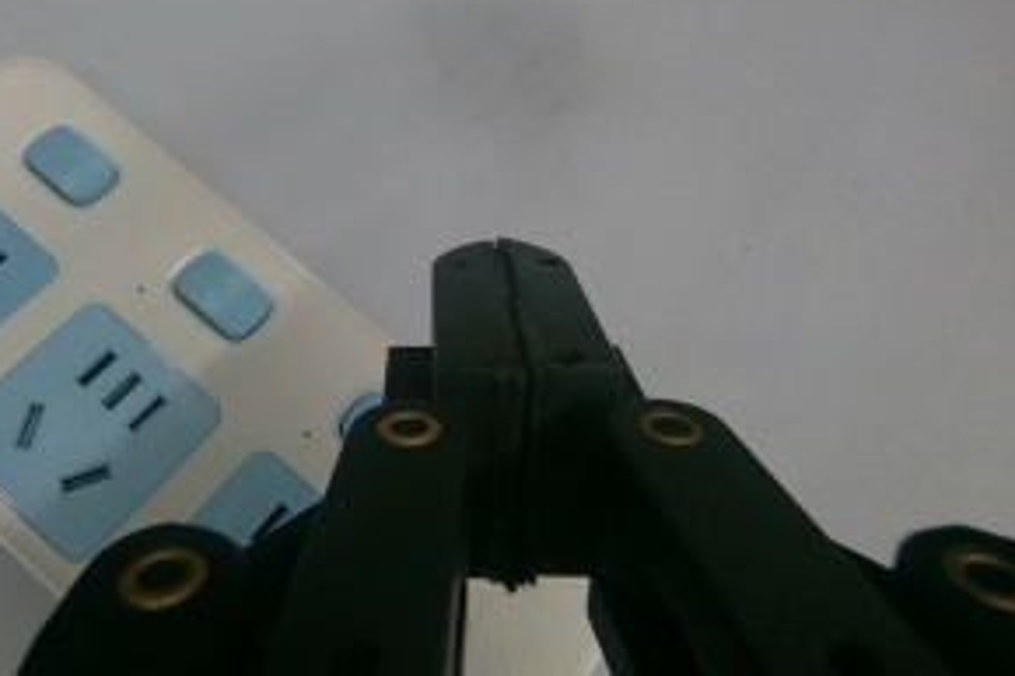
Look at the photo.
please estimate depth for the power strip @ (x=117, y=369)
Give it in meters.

About 0.137 meters.

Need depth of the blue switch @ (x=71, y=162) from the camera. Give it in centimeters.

15.3 centimeters from the camera.

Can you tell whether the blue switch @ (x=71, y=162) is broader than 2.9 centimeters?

No

